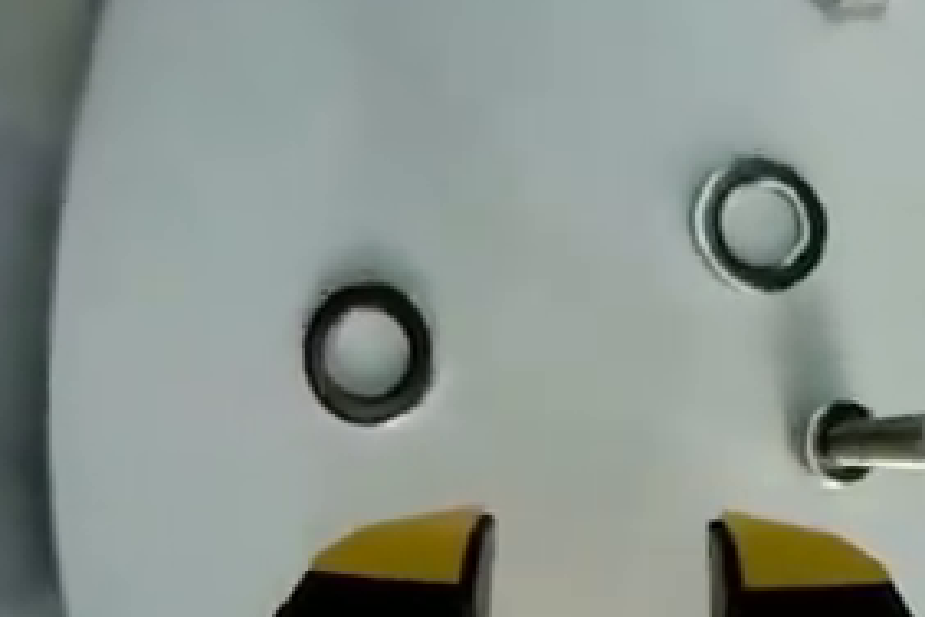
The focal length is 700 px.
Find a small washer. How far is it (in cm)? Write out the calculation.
Location: (382, 300)
Edges: (367, 283), (367, 425)
Size in pixels = 425 - 283 = 142 px
True size ≈ 3.5 cm
Distance from the camera = focal length · true size / size in pixels = 700 · 3.5 / 142 = 17.3 cm
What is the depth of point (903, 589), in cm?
14.3
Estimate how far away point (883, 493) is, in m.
0.151
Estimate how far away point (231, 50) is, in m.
0.198
